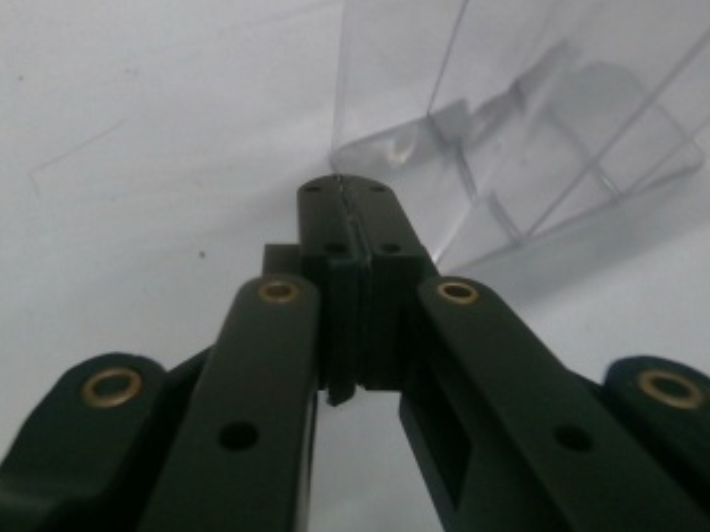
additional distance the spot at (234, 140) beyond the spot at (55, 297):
3.3 centimeters
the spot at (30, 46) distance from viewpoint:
17.9 centimeters
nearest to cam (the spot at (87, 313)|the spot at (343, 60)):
the spot at (87, 313)
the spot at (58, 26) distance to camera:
18.6 centimeters
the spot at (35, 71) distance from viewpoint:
17.4 centimeters
